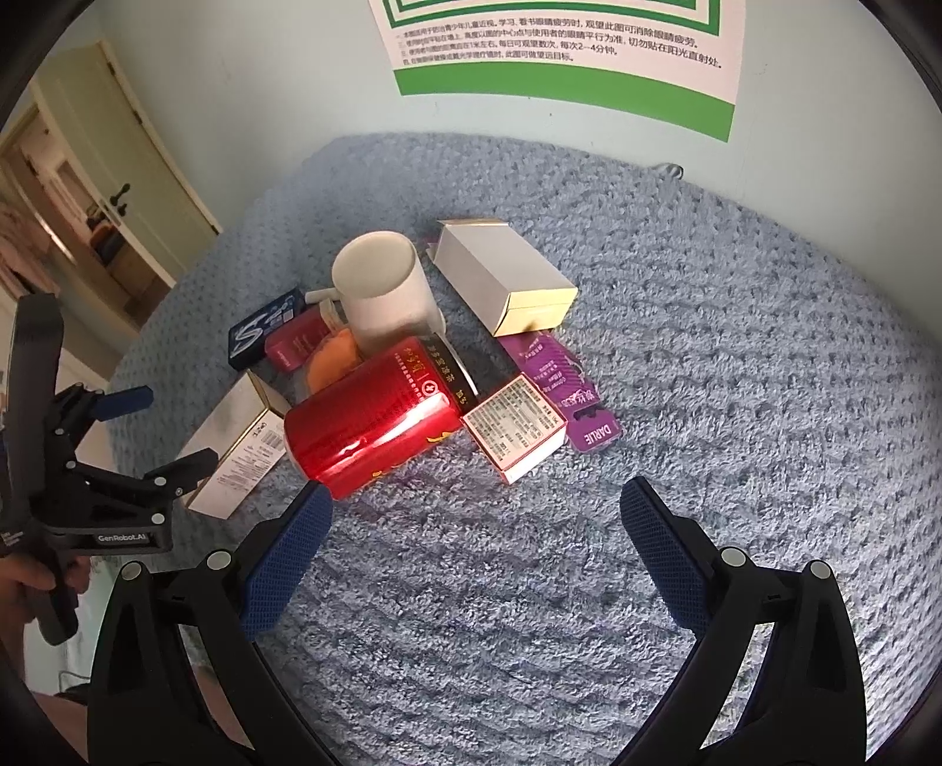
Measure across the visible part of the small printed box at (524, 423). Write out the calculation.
Actual size ~ 4.4 cm
Endpoints: (484, 452), (552, 403)
Apparent size = sqrt((552 - 484)**2 + (452 - 403)**2) = 84 px
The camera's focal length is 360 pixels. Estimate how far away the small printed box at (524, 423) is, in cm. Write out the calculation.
Distance = focal length * actual size / apparent size = 360 * 4.4 / 84 = 18.9 cm
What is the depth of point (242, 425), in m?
0.212
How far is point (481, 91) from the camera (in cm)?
37.9
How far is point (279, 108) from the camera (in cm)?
56.5
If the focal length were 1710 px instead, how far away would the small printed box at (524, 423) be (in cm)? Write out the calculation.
Distance = focal length * actual size / apparent size = 1710 * 4.4 / 84 = 89.6 cm
